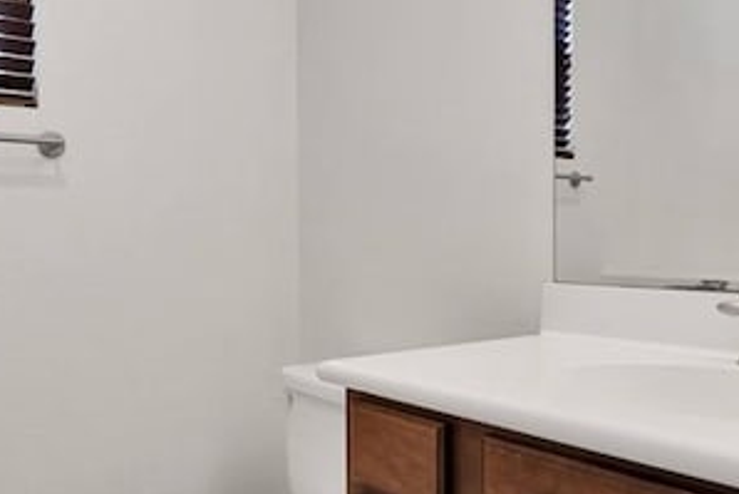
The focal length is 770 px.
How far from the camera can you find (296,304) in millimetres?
2114

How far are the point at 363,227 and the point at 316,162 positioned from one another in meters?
0.27

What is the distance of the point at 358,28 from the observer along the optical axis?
1.92m

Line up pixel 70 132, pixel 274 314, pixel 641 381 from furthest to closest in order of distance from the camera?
pixel 274 314
pixel 70 132
pixel 641 381

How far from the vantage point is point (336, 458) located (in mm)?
1623

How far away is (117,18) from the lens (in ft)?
5.91

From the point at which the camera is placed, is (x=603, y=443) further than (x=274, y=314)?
No

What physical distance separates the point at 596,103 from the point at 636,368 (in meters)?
0.56

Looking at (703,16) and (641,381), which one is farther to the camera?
(703,16)

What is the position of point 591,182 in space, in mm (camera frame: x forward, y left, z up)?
(1480, -416, 120)

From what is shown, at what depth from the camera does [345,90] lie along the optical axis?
1.96m

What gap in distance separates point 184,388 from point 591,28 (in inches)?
49.1

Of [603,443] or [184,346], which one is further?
[184,346]

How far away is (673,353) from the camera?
1.24 metres

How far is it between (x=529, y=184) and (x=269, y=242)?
31.4 inches

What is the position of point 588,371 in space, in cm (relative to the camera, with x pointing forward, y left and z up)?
(113, -32, -18)

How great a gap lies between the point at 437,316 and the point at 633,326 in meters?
0.47

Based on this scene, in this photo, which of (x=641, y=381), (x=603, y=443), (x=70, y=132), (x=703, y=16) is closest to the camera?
(x=603, y=443)

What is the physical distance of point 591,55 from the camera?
1.49m

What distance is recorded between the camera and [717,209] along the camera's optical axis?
133 cm

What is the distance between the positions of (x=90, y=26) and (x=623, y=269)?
50.6 inches

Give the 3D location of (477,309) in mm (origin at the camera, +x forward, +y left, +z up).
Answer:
(1625, -224, -132)

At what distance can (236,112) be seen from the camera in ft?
6.59
